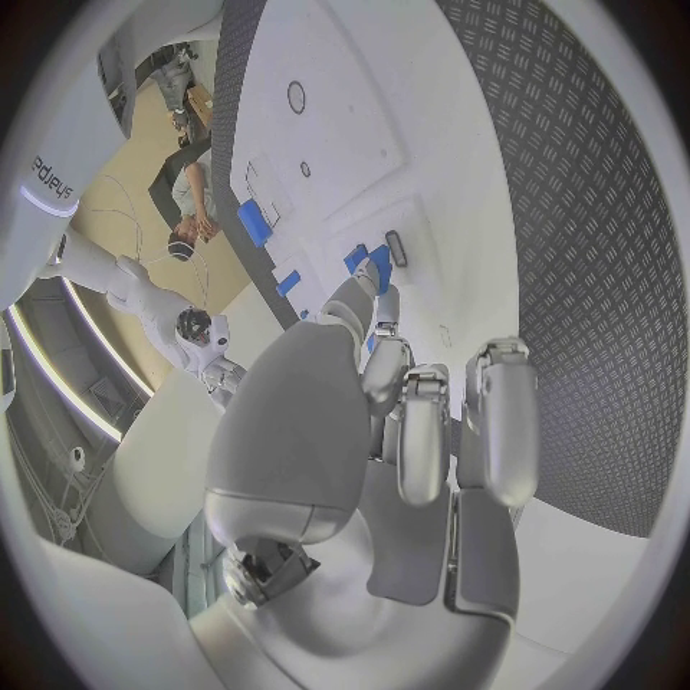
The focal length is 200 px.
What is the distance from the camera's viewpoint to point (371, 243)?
14.7 centimetres

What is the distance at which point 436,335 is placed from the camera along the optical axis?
0.537ft

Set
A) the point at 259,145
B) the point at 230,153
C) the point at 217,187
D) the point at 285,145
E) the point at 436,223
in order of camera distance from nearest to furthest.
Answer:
the point at 436,223
the point at 285,145
the point at 259,145
the point at 230,153
the point at 217,187

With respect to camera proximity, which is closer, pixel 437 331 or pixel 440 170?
pixel 440 170

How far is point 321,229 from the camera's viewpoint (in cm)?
18.8

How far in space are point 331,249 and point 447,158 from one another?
13.7 centimetres

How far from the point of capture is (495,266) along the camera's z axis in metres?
0.094

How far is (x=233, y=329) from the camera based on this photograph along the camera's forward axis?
1.386 metres

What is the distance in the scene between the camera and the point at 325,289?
10.15 inches

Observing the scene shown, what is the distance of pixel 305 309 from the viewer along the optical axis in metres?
0.329

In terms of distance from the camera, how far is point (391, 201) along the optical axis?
11.7cm

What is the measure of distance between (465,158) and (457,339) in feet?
0.364

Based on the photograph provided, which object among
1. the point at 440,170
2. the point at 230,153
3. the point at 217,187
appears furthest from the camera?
the point at 217,187

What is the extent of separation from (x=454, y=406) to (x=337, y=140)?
0.770ft

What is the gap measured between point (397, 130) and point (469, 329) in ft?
0.400

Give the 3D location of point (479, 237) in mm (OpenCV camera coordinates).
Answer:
(77, -50, 92)

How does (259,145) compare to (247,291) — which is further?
(247,291)

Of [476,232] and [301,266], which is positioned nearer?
[476,232]

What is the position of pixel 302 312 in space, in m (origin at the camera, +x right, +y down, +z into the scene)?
(-0.077, -0.045, 0.323)

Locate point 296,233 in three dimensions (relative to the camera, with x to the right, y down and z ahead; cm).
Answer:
(-6.6, -11.5, 22.9)

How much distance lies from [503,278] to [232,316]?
1.670 meters

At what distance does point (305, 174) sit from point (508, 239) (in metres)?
0.162

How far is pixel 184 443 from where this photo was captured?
1.093 m
